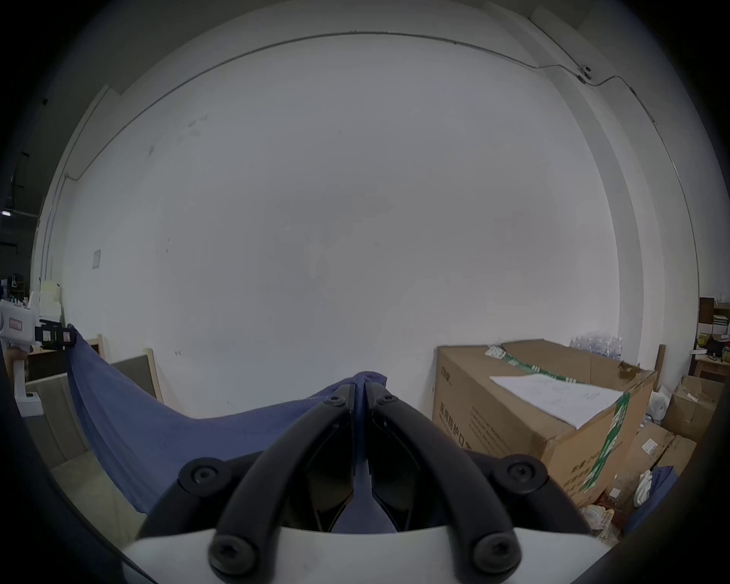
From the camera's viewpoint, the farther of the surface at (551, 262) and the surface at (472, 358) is the surface at (551, 262).
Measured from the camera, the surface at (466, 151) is 32 inches away.
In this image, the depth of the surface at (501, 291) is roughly 32 inches.
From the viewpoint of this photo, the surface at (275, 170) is 32 inches away.
